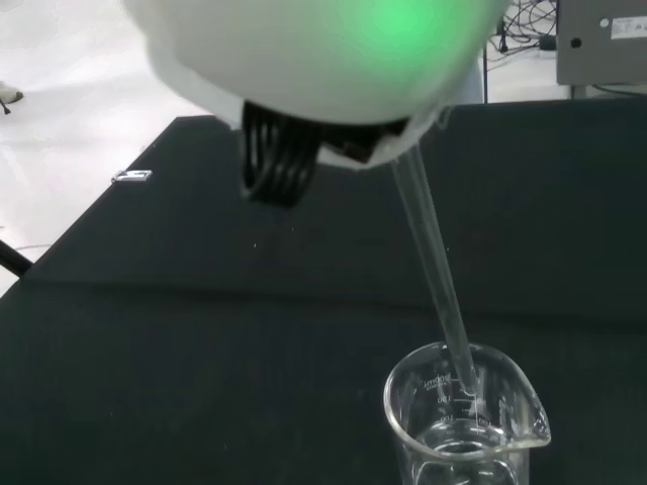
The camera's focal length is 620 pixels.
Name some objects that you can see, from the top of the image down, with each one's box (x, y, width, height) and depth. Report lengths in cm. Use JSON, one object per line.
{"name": "gray metal box", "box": [557, 0, 90, 85], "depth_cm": 200.9}
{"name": "small metal clip", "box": [111, 170, 41, 13], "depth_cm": 72.3}
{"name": "clear glass beaker", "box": [383, 343, 168, 142], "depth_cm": 33.9}

